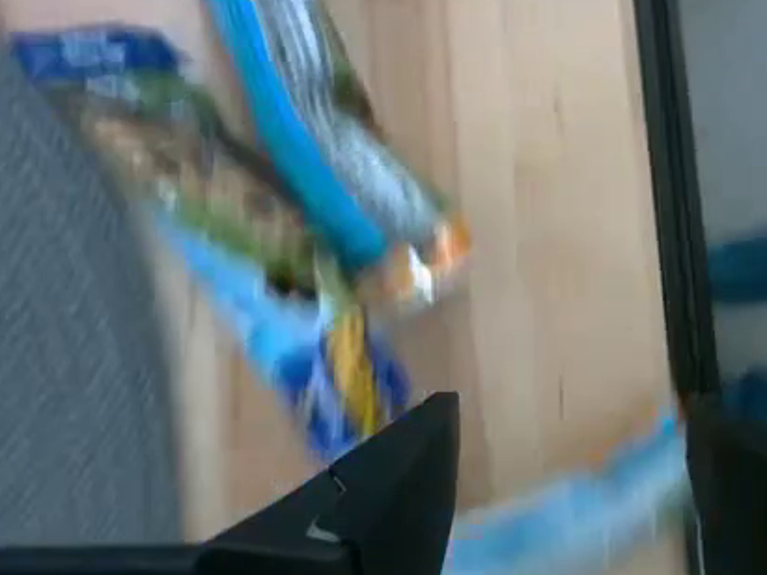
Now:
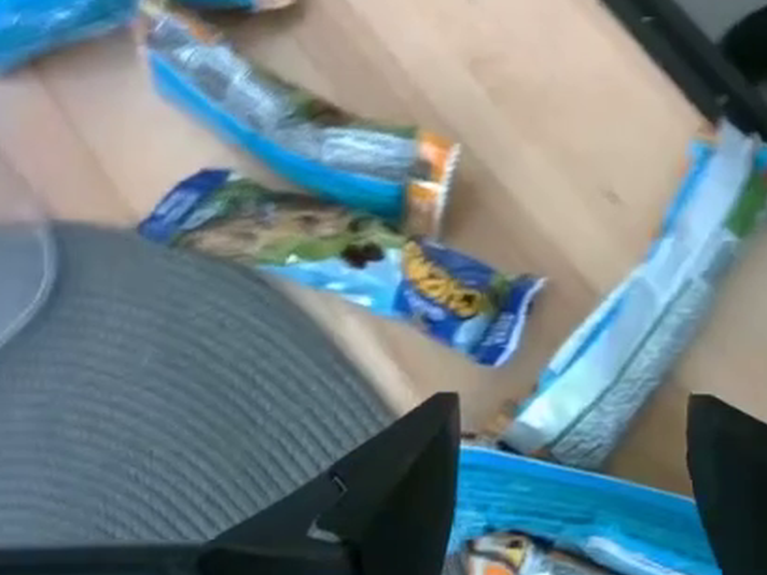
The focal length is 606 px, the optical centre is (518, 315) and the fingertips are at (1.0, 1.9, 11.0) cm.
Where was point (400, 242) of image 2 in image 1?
[345, 300]
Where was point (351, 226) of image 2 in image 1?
[304, 248]
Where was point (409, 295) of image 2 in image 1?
[316, 372]
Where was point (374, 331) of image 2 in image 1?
[226, 372]
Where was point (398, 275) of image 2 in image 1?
[316, 333]
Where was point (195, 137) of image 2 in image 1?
out of view
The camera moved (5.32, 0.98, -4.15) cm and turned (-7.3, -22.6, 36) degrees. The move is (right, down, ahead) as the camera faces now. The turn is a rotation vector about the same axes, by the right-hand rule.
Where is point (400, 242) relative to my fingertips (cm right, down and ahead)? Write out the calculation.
In image 1: (345, 300)
Lens distortion: small
Without the rotation = (345, 300) rotated by (7.3, 22.6, -36) degrees = (574, 258)
Shift in x = 574 − 400 = 174 px
Pixels from centre = 574 − 518 = 56 px
Depth = (focal length × move right − pixels from centre × move ahead) / shift = (606 × 5.32 − 56 × (-4.15)) / 174 = (3223.92 − (-232.4)) / 174 = 3456.32 / 174 = 19.9 cm
Right of the camera = (x − centre x) × depth / focal length = (400 − 518) × 19.9 / 606 = -3.9 cm
Down from the camera = (y − centre y) × depth / focal length = (242 − 315) × 19.9 / 606 = -2.4 cm
Offset = (right, down, depth) − fingertips = (-3.9, -2.4, 19.9) − (1.0, 1.9, 11.0) = (-4.9, -4.3, 8.9) cm
Would the fingertips close on that exact spot? no
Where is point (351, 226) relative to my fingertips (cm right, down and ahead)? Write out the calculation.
In image 1: (304, 248)
Lens distortion: small
Without the rotation = (304, 248) rotated by (7.3, 22.6, -36) degrees = (514, 241)
Shift in x = 514 − 351 = 163 px
Pixels from centre = 514 − 518 = -4 px
Depth = (focal length × move right − pixels from centre × move ahead) / shift = (606 × 5.32 − (-4) × (-4.15)) / 163 = (3223.92 − 16.6) / 163 = 3207.32 / 163 = 19.7 cm
Right of the camera = (x − centre x) × depth / focal length = (351 − 518) × 19.7 / 606 = -5.4 cm
Down from the camera = (y − centre y) × depth / focal length = (226 − 315) × 19.7 / 606 = -2.9 cm
Offset = (right, down, depth) − fingertips = (-5.4, -2.9, 19.7) − (1.0, 1.9, 11.0) = (-6.4, -4.8, 8.7) cm
Would the fingertips close on that exact spot? no
